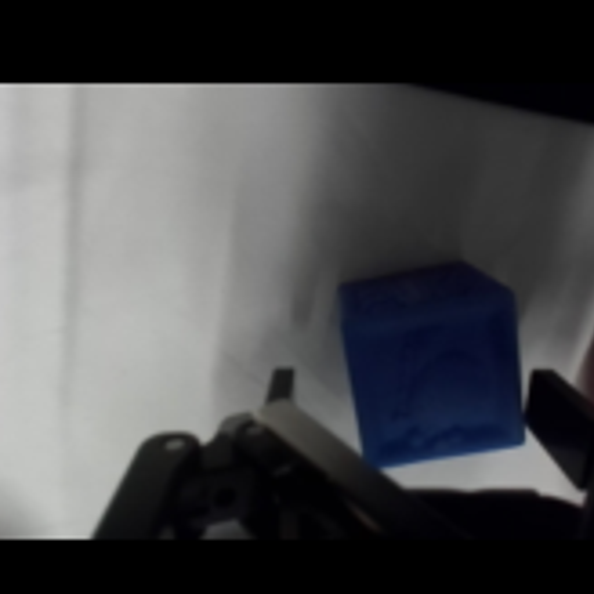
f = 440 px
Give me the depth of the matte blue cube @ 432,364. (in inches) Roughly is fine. 6 inches
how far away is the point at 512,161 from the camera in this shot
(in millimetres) 170 millimetres
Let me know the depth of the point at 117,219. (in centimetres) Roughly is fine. 19 centimetres
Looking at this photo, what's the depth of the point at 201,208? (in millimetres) 183 millimetres
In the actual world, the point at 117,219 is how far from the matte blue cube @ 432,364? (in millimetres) 137 millimetres
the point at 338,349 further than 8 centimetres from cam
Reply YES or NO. YES
